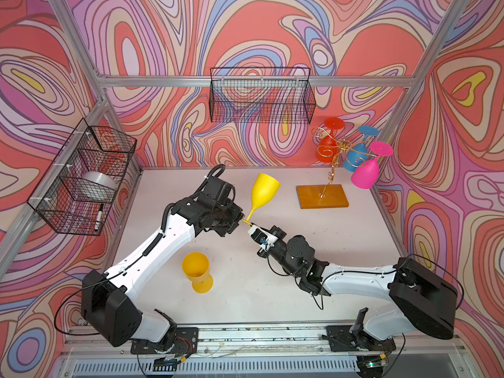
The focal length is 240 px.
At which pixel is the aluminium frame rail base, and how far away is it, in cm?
(281, 350), 73.9 cm
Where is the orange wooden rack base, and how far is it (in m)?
(324, 196), 1.106 m
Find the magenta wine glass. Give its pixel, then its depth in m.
(360, 178), 0.935 m
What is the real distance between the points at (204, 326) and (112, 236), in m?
0.561
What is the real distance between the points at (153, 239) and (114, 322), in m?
0.149
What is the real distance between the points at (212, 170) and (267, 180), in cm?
23.2
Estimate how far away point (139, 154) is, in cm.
120.7
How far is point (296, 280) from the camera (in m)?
0.645
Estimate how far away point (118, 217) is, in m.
1.086
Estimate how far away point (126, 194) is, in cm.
116.8
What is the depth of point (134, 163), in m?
1.212
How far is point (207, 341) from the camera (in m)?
0.758
